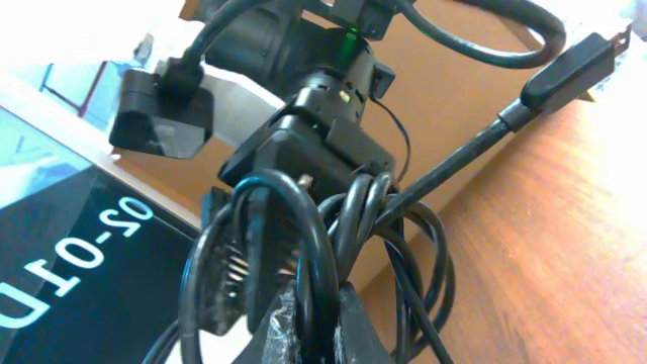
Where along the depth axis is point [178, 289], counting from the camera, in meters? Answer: I'd say 0.761 m.
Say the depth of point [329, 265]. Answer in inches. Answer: Approximately 3.3 in.
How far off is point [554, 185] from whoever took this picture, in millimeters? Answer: It's roughly 607 mm from the lens.
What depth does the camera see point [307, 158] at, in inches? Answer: Approximately 5.8 in.
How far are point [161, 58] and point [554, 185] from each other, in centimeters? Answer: That's roughly 68.4 cm.
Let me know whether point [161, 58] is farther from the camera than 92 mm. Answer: Yes.
